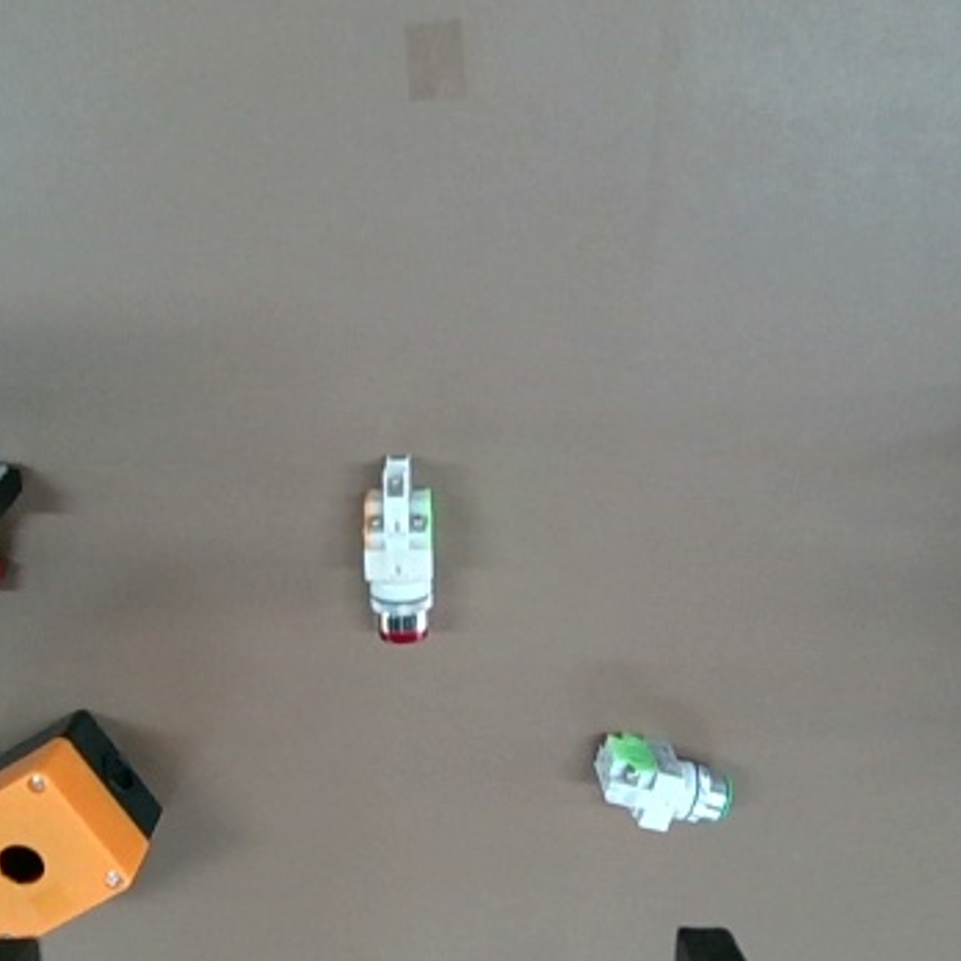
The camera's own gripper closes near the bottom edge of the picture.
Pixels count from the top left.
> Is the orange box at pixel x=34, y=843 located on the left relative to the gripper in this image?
yes
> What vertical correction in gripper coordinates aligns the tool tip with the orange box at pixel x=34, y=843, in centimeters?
The up/down offset of the orange box at pixel x=34, y=843 from the tool axis, in the gripper's own frame, is 9.8 centimeters down.
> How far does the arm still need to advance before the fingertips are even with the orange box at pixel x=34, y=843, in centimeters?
Along the gripper's pointing direction, the orange box at pixel x=34, y=843 lies ahead of the fingertips by 31.3 centimeters.
